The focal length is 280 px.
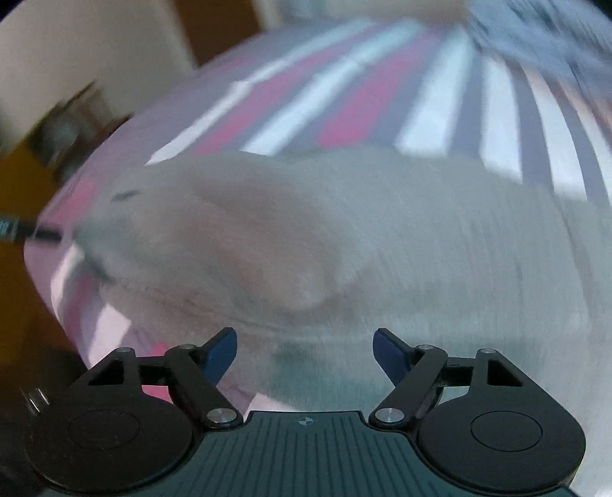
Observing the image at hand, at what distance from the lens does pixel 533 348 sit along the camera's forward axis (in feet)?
0.527

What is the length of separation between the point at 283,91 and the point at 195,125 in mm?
160

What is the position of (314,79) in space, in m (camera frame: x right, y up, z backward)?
(0.016, 0.329, -0.427)

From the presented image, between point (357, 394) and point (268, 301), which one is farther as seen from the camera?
point (268, 301)

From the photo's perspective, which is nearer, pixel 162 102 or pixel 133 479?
pixel 133 479

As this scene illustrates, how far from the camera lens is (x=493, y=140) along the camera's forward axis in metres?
0.276

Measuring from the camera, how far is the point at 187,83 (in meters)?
0.582

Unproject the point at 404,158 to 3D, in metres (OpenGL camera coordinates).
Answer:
(0.106, 0.116, -0.281)

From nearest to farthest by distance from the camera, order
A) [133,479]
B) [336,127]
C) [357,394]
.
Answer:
[133,479] → [357,394] → [336,127]

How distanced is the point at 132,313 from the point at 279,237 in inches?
6.43

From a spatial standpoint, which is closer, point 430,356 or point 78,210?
point 430,356

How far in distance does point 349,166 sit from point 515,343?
229mm

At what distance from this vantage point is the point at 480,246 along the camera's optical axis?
0.695ft

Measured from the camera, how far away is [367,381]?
176mm

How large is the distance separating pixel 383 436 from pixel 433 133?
13.54 inches

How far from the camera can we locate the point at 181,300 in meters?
0.237

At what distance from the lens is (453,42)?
0.499m

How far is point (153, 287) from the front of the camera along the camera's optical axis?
9.84 inches

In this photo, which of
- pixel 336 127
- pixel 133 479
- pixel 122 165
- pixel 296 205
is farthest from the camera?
pixel 122 165

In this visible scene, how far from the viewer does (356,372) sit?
0.593 feet

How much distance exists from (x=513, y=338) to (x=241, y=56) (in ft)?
2.765

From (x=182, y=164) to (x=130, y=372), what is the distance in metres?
0.327

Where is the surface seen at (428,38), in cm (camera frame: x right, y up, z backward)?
(32.6, 60.5, -52.5)
